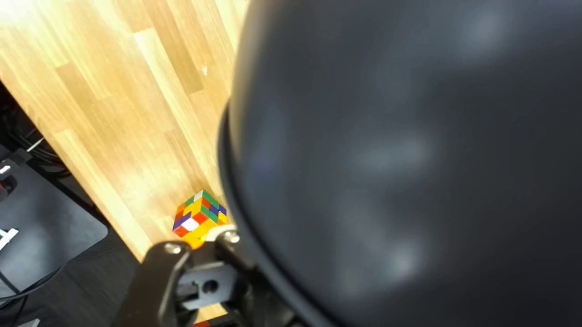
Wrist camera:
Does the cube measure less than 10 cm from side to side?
Yes.
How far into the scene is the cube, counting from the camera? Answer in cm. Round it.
48 cm.
